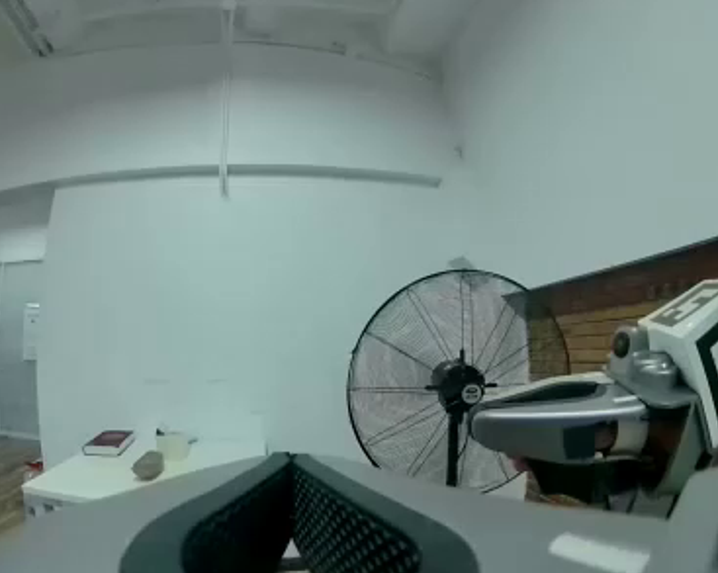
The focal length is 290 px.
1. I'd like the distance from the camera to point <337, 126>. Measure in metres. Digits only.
1.60
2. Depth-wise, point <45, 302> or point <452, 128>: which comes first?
point <45, 302>
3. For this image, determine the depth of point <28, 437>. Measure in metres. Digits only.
1.77
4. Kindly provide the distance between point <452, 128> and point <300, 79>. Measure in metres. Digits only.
1.00
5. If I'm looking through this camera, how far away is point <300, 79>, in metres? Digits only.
1.61
